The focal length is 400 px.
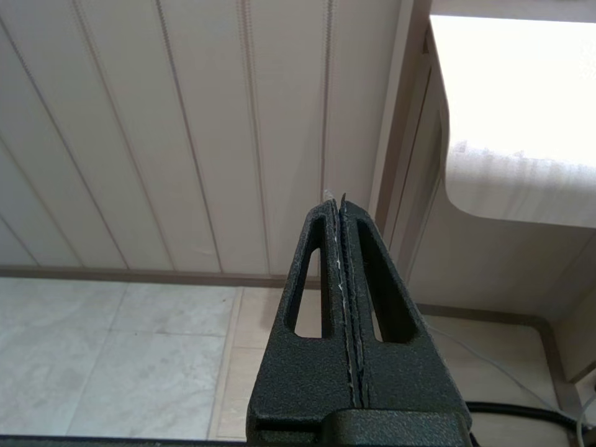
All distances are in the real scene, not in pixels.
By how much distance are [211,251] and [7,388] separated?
524 mm

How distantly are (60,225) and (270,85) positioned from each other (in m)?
0.613

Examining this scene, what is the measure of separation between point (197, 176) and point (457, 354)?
0.699 m

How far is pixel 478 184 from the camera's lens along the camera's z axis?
0.278 meters

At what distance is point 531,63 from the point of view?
1.076ft

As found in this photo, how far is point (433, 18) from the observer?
0.391 m

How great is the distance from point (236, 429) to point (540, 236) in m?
0.714

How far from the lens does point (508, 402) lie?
85.0 cm

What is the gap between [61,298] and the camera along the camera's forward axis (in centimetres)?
102.5

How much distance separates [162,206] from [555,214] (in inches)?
29.55

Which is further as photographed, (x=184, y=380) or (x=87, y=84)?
(x=184, y=380)

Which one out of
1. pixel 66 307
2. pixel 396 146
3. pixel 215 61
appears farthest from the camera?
pixel 66 307

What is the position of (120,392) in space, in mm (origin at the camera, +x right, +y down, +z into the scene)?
(-377, 361, 866)

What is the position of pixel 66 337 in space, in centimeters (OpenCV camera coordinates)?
(-53.9, 26.7, 95.6)

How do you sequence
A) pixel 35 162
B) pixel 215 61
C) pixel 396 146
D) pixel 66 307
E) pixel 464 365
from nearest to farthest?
pixel 396 146 → pixel 215 61 → pixel 35 162 → pixel 464 365 → pixel 66 307

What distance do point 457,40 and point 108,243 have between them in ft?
2.865

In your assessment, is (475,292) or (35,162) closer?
(35,162)

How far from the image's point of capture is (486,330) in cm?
95.7

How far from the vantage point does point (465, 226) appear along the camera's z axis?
0.795 metres

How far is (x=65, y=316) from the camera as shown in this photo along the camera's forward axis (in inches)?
39.00

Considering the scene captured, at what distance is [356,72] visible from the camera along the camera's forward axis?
0.631 meters

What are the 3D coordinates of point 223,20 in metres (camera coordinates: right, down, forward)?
(-0.104, -0.290, 0.588)

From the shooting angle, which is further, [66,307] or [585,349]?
[66,307]
